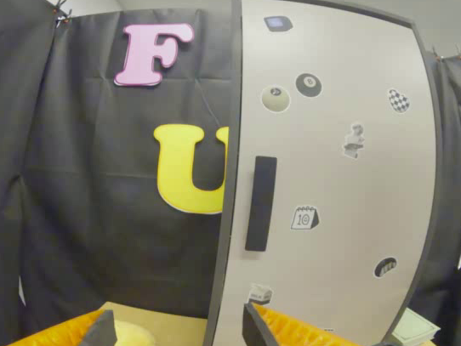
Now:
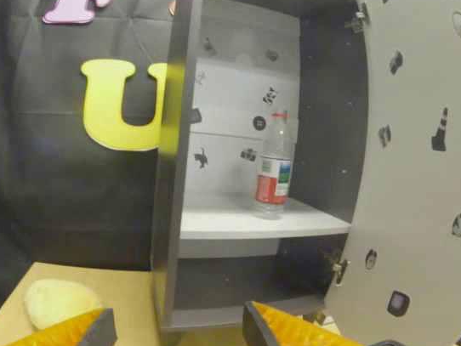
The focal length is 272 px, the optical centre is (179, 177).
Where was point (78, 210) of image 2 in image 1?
[150, 262]
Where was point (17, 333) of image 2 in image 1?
out of view
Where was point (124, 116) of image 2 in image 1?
[195, 180]
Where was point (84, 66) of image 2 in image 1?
[157, 131]
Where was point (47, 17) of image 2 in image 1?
[117, 79]
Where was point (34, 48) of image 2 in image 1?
[109, 111]
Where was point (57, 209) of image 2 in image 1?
[131, 260]
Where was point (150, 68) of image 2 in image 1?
[218, 132]
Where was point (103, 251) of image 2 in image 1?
[170, 299]
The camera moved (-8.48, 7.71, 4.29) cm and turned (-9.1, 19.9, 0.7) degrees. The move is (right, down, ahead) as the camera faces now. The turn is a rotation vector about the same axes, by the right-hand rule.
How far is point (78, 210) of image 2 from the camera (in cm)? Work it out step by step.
Match in image 1: (150, 262)
Lens distortion: too large to triangulate
Depth by eye ≈ 77.9 cm
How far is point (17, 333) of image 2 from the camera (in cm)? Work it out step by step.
Match in image 1: out of view, so can't triangulate
Depth by eye ≈ 43.4 cm
